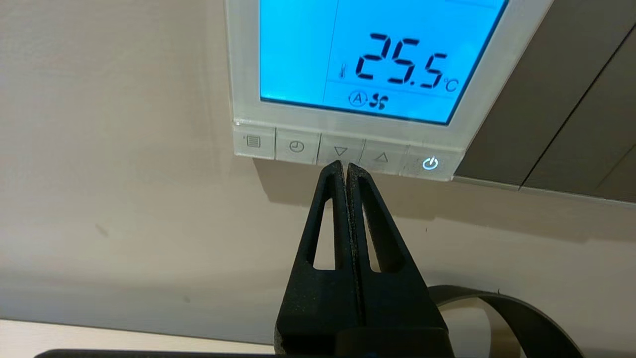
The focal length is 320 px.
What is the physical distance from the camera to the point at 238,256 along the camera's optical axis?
8.10 inches

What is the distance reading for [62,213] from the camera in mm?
182

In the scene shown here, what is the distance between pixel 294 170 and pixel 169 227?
0.091 meters

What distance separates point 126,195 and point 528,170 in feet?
0.614

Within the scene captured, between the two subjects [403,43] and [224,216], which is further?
[224,216]

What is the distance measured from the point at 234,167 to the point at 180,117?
0.032 metres

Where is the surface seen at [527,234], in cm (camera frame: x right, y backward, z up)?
(11.4, -17.5, -2.8)

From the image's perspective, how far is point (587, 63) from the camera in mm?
97

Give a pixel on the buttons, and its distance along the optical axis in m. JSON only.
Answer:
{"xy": [341, 150], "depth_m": 0.118}

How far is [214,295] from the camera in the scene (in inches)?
9.62

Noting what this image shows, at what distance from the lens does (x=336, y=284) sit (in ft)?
0.258

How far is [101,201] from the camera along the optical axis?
17.3 cm

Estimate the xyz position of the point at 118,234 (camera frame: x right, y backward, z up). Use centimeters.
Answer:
(-12.1, -19.4, -3.0)

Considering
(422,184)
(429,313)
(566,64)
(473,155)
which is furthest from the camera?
(422,184)

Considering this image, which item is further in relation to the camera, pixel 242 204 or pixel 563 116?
pixel 242 204

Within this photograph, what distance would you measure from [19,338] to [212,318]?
0.422ft

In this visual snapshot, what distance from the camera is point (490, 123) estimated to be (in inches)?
4.40

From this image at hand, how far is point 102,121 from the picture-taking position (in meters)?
0.136
